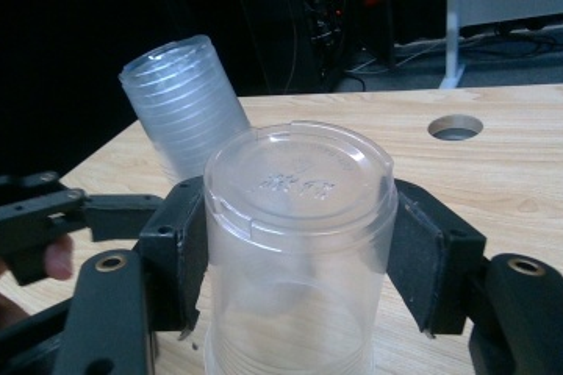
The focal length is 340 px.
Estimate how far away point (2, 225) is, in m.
0.145
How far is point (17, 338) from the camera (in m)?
0.062
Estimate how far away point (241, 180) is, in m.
0.084
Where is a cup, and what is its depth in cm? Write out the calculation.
Pixel: (301, 194)
Opposite edges: (210, 248), (388, 248)
Apparent size = 388 − 210 = 178 px
Physical size ≈ 4.4 cm
Depth = focal length × physical size / apparent size = 340 × 4.4 / 178 = 8.4 cm
